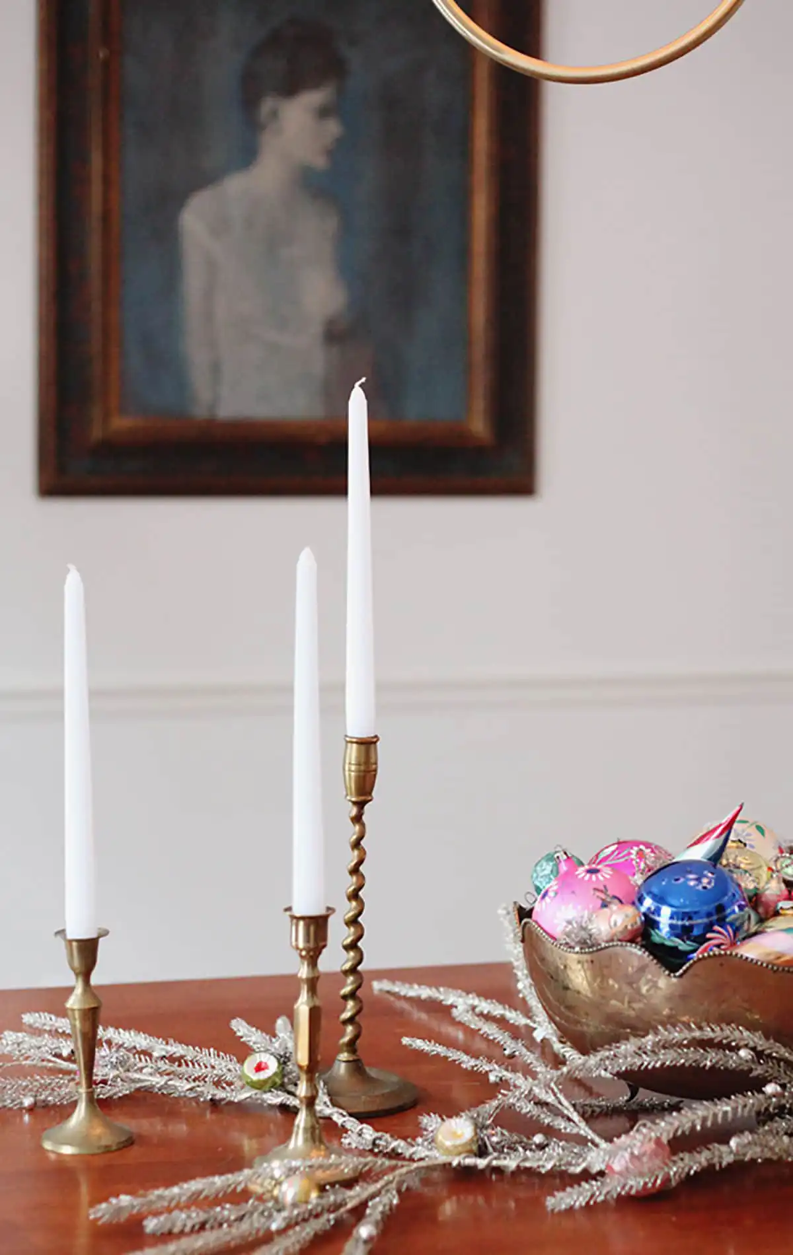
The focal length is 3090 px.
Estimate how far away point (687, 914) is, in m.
1.996
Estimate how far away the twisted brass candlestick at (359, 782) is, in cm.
206.3
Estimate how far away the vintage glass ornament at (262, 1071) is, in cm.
207.6
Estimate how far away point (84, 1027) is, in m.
1.998
